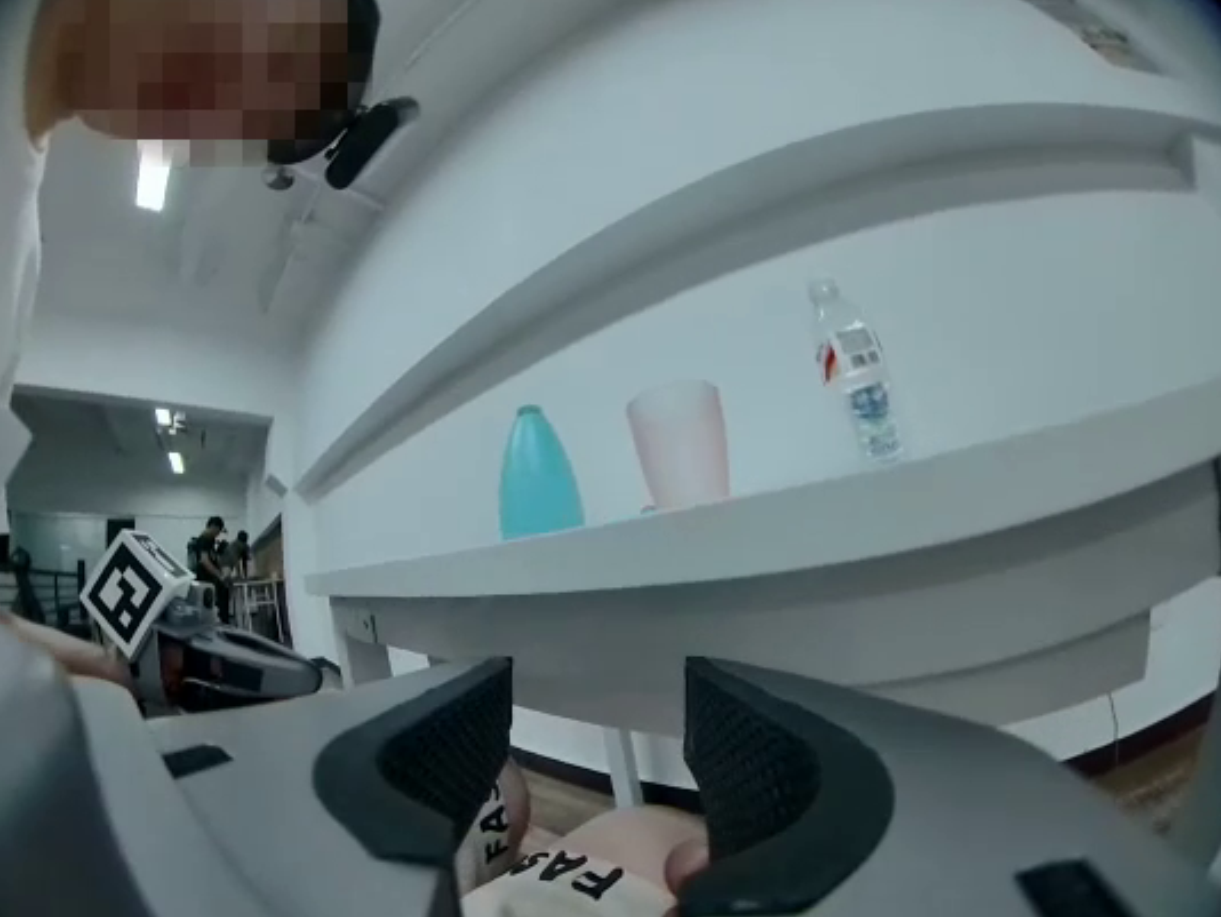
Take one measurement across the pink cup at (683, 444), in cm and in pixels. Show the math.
Actual span ≈ 6.9 cm
Edge pixels: (636, 454), (726, 436)
Span in pixels = √((726 − 636)² + (454 − 436)²) = 92 px
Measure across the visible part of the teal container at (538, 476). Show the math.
Actual span ≈ 6.4 cm
Edge pixels: (502, 475), (570, 463)
Span in pixels = √((570 − 502)² + (475 − 463)²) = 69 px
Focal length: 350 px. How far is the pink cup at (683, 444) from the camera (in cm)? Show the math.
Depth = focal length × actual span / span in pixels = 350 × 6.9 / 92 = 26.2 cm
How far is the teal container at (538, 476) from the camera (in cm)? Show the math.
Depth = focal length × actual span / span in pixels = 350 × 6.4 / 69 = 32.5 cm
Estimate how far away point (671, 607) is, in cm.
13.0
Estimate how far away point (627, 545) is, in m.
0.11
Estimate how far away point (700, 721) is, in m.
0.08
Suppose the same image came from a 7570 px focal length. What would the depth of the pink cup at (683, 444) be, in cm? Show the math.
Depth = focal length × actual span / span in pixels = 7570 × 6.9 / 92 = 567.8 cm
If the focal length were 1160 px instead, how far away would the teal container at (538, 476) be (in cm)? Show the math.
Depth = focal length × actual span / span in pixels = 1160 × 6.4 / 69 = 107.6 cm
